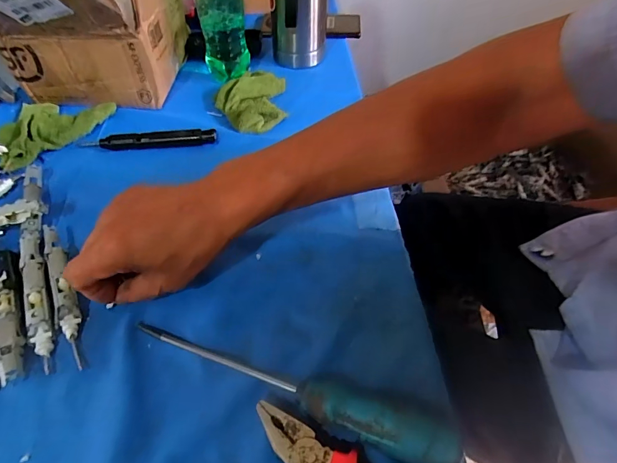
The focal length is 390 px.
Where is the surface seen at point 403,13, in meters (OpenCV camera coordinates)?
(0.229, -0.537, 0.991)

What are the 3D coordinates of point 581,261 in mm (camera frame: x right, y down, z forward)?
(308, 34, 473)

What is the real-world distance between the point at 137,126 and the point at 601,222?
584 millimetres

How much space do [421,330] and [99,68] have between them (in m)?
0.470

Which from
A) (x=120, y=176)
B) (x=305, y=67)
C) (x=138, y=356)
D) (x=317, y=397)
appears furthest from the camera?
(x=305, y=67)

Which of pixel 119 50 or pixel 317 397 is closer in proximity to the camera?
pixel 317 397

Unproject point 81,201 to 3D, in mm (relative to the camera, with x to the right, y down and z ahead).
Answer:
(-249, -32, 413)

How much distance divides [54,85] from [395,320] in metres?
0.505

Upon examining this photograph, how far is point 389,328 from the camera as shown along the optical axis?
0.329 meters

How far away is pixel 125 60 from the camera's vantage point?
0.458 m

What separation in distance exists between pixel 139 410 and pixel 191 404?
0.037 metres

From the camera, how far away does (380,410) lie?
10.34 inches

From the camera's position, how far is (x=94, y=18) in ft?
1.326

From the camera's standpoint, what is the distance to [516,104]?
27.8 centimetres

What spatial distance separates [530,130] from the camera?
0.293 metres

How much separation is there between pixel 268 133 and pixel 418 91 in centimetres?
23.7

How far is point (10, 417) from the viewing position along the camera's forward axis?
273 millimetres

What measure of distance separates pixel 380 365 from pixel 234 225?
0.508 ft

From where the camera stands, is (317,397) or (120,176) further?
(120,176)

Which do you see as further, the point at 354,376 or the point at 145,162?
the point at 145,162

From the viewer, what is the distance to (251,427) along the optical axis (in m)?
0.273

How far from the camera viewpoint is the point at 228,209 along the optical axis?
0.288m

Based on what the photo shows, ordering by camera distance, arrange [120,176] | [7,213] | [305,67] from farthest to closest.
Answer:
[305,67]
[120,176]
[7,213]
